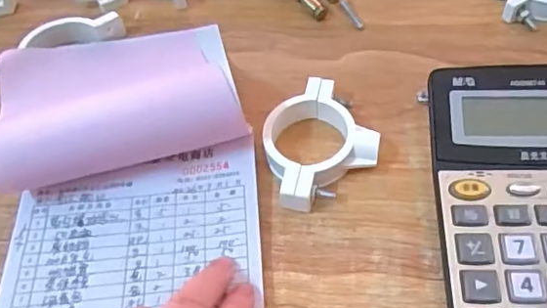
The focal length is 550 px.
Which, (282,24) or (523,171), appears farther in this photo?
(282,24)

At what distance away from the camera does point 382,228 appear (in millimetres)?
307

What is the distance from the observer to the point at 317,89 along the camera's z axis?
34.8 centimetres

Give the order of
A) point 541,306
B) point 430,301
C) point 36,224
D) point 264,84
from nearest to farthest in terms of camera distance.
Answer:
point 541,306 → point 430,301 → point 36,224 → point 264,84

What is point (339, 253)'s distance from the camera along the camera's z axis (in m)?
0.300

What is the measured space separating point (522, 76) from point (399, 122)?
3.17 inches

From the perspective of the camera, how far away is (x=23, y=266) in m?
0.303

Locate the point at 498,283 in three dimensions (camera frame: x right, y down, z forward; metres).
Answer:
(0.109, 0.062, 0.262)

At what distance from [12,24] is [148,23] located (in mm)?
103

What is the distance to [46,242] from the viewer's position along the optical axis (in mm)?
310

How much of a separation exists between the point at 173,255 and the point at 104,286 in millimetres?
36

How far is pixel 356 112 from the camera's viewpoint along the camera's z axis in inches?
13.97

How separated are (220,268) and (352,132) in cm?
10.8

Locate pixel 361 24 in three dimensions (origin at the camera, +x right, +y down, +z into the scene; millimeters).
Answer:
(67, -97, 407)

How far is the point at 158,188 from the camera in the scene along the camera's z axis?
1.064 feet

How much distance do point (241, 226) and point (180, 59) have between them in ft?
0.479

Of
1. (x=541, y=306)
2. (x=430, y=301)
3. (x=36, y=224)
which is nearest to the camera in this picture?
(x=541, y=306)

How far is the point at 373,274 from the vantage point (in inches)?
11.51

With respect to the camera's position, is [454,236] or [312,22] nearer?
[454,236]

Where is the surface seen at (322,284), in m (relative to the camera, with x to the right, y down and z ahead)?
(0.026, 0.067, 0.291)

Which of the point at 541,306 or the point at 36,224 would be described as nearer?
the point at 541,306

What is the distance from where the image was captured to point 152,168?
334mm

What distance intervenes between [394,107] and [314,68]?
6.5 centimetres
